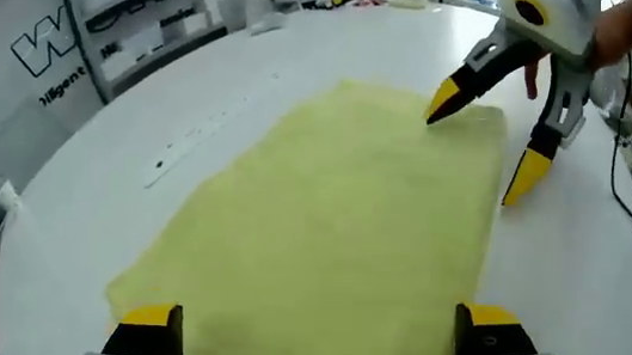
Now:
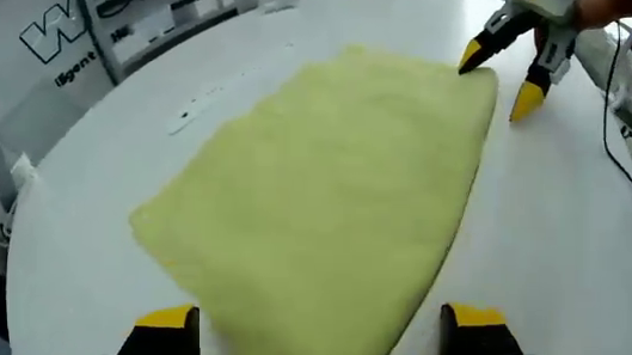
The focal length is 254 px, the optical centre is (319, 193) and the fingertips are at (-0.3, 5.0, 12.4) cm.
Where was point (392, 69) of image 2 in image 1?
[386, 111]
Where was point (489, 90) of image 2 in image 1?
[495, 134]
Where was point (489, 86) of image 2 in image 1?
[494, 129]
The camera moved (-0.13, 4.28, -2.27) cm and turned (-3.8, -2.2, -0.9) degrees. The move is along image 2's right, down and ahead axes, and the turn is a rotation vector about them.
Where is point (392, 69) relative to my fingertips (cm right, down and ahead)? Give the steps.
In image 1: (386, 111)
Lens distortion: too large to triangulate
Depth ≈ 26.7 cm
Right of the camera ≈ 8.7 cm
Down from the camera ≈ -14.7 cm
From the fingertips = (right, down, depth) − fingertips = (8.7, -14.7, 26.7) − (-0.3, 5.0, 12.4) = (9.0, -19.7, 14.3) cm
Between the fingers? no
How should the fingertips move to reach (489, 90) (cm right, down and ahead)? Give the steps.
In image 1: (495, 134)
Lens distortion: too large to triangulate
Depth ≈ 21.0 cm
Right of the camera ≈ 18.2 cm
Down from the camera ≈ -11.1 cm
From the fingertips = (right, down, depth) − fingertips = (18.2, -11.1, 21.0) − (-0.3, 5.0, 12.4) = (18.5, -16.1, 8.6) cm
Between the fingers? no
